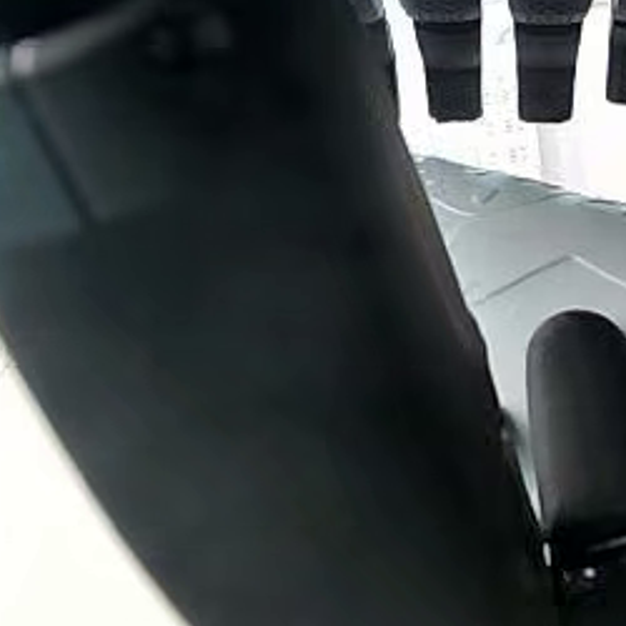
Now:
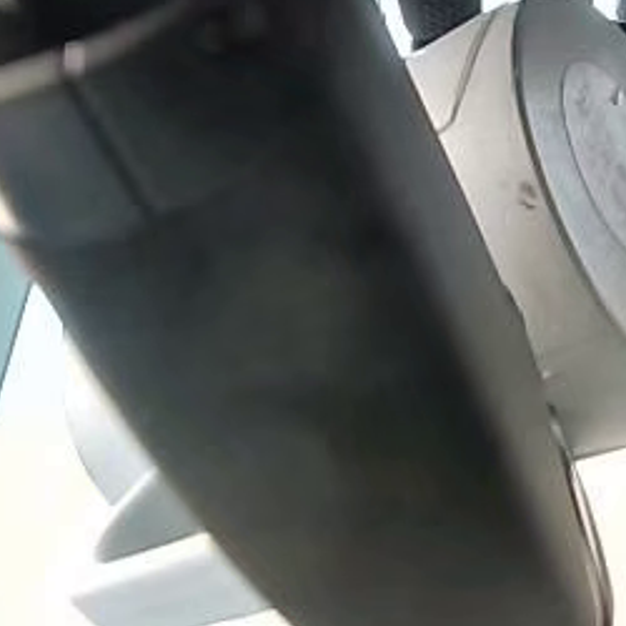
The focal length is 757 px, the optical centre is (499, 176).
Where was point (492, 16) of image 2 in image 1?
moved
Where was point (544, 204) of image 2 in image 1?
moved
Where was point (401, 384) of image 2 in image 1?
on the gripper
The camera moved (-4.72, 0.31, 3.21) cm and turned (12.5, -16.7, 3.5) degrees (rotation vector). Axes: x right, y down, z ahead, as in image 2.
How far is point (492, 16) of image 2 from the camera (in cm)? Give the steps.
Same point in image 1: it moved, so can't triangulate
Depth ≈ 10.2 cm
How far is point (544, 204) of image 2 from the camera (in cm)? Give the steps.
Same point in image 1: it moved, so can't triangulate
Depth ≈ 8.5 cm
